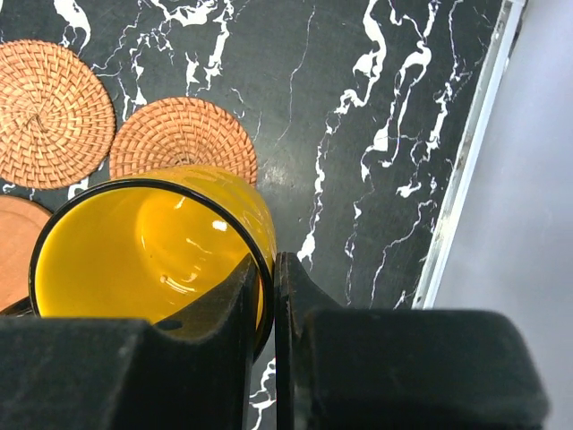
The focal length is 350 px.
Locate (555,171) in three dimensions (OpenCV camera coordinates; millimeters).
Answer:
(209, -36, 271)

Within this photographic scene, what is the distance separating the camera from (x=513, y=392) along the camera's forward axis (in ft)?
0.097

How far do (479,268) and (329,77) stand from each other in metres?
0.215

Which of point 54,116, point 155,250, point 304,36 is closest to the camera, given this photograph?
point 155,250

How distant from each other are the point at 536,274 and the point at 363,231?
0.442 feet

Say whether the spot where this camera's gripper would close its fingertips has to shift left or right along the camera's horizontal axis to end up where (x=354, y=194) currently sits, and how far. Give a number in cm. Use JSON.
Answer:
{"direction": "right", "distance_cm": 6.5}

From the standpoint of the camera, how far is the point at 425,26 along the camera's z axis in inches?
11.28

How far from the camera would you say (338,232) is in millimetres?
296

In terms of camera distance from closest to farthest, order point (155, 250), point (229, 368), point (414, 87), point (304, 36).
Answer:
point (229, 368), point (155, 250), point (304, 36), point (414, 87)

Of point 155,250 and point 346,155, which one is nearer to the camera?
point 155,250

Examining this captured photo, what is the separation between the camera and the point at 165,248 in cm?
18.2

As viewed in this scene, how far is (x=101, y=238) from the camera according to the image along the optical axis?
0.148 m

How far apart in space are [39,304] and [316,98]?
227 mm

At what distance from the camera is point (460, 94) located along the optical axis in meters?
0.300

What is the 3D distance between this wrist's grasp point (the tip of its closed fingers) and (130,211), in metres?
0.068

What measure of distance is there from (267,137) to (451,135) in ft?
0.527

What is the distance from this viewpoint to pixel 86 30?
0.797 ft

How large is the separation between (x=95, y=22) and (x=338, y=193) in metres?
0.217

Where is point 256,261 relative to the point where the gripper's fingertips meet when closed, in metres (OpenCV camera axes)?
(-0.003, -0.002, -0.023)

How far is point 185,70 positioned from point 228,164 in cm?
7.5

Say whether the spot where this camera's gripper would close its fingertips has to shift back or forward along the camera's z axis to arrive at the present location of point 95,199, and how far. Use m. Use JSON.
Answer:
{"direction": "back", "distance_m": 0.028}

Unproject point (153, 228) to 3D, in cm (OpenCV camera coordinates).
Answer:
(-6.8, 0.5, 17.8)

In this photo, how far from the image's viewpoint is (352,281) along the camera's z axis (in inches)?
11.97

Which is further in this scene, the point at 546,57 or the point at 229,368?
the point at 546,57

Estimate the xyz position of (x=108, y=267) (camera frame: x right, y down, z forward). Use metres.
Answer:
(-0.079, 0.022, 0.155)

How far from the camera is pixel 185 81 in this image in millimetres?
259
